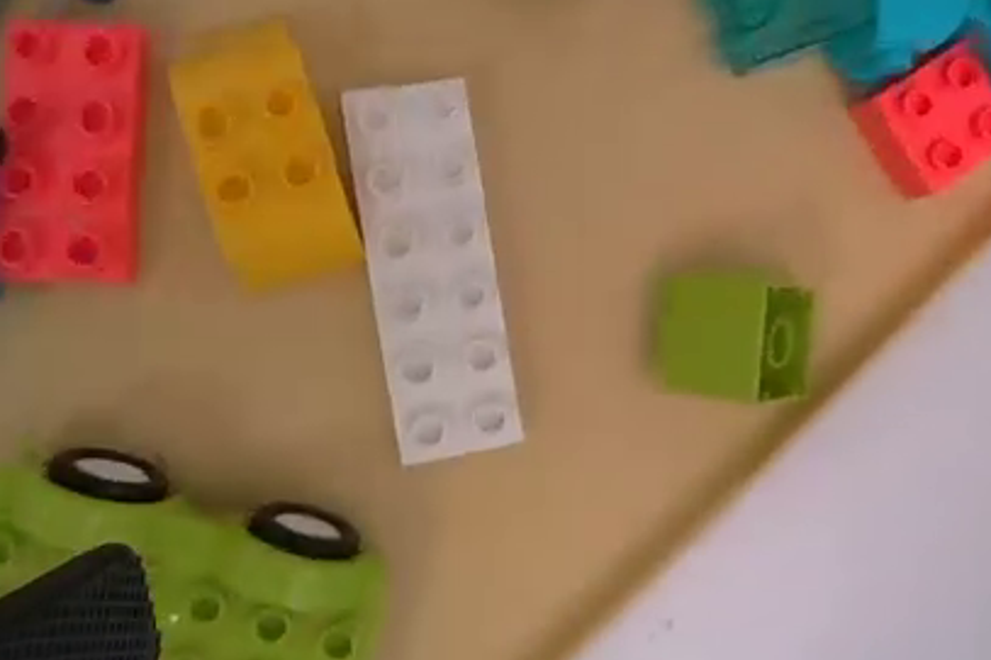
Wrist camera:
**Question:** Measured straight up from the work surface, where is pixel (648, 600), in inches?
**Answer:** Its height is 0.0 in.

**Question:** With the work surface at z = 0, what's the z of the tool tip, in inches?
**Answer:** The tips are 6.9 in up.

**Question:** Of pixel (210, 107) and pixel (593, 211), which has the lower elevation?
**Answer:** It's pixel (593, 211).

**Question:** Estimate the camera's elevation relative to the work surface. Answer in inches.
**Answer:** It's 10.6 in up.

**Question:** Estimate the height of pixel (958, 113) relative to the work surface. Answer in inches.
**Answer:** Its height is 1.0 in.

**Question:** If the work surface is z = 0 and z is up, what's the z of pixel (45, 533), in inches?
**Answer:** It's 1.3 in up.

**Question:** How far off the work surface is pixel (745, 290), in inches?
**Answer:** Its height is 1.2 in.

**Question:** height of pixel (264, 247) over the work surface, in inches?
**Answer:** It's 0.8 in up.

